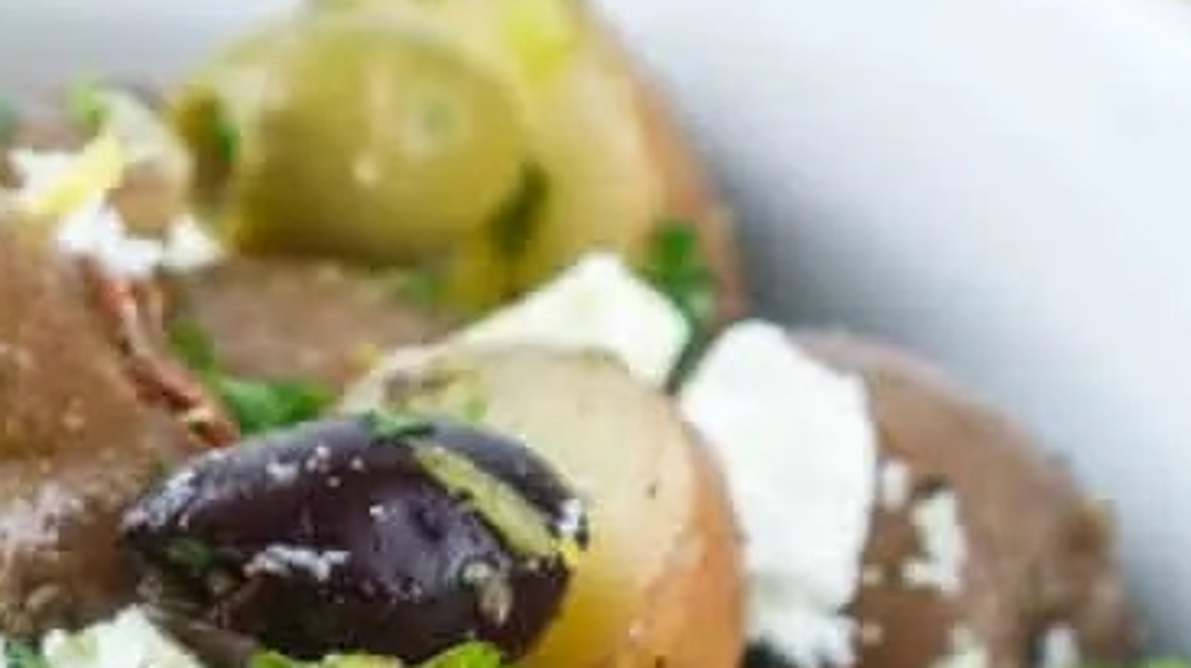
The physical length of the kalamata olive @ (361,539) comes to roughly 1 inch.
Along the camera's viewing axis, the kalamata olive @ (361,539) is 13 inches out.
